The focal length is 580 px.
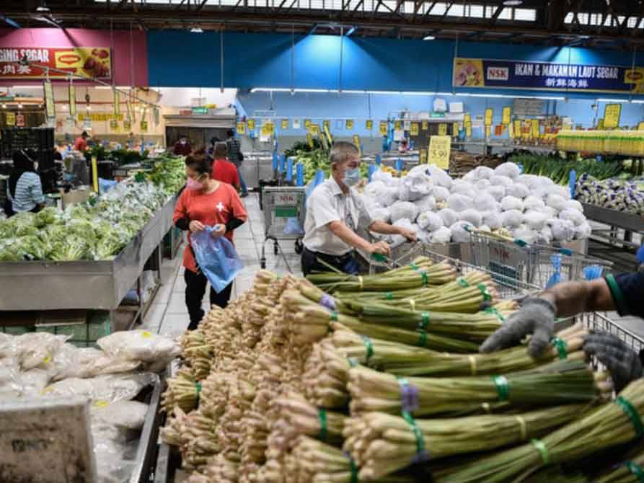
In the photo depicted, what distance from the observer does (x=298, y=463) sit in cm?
130

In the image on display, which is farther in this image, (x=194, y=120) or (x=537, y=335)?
(x=194, y=120)

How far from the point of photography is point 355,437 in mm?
1240

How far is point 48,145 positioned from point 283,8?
24.6 feet

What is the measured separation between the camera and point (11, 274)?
13.1 ft

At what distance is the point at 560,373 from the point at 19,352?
2.51 metres

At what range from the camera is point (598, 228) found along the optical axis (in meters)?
12.8

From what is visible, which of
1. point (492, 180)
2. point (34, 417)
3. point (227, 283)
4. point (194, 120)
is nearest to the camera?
point (34, 417)

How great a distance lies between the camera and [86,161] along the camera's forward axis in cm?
1320

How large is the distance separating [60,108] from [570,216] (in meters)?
20.7

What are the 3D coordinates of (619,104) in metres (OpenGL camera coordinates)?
(6.34, 2.91, -12.52)

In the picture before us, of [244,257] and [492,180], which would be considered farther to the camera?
[244,257]

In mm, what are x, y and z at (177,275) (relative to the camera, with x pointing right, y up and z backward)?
(-2040, -472, -8135)

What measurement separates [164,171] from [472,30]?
30.1 feet

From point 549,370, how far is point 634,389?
0.20 metres

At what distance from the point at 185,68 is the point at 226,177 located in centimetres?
728

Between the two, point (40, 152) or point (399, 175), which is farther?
point (40, 152)

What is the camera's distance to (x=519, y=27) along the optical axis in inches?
594

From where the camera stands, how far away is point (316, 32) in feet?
52.7

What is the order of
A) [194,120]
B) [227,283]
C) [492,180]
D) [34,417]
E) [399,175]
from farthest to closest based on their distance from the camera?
[194,120]
[399,175]
[492,180]
[227,283]
[34,417]

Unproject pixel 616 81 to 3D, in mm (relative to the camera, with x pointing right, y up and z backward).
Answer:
(8428, 4587, -16824)

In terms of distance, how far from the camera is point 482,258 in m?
4.51

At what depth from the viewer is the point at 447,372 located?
144cm
